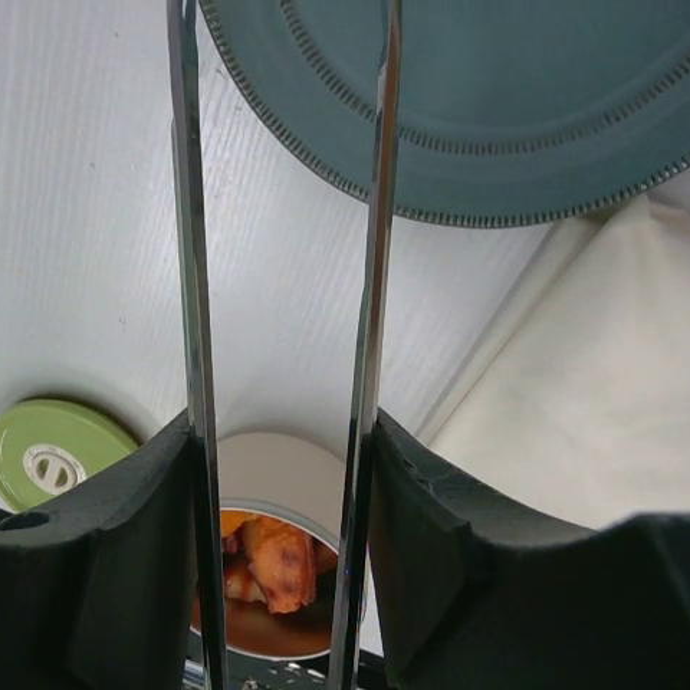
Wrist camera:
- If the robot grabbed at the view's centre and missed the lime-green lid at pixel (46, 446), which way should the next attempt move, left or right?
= left
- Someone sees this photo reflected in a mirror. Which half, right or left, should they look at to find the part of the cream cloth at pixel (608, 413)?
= left
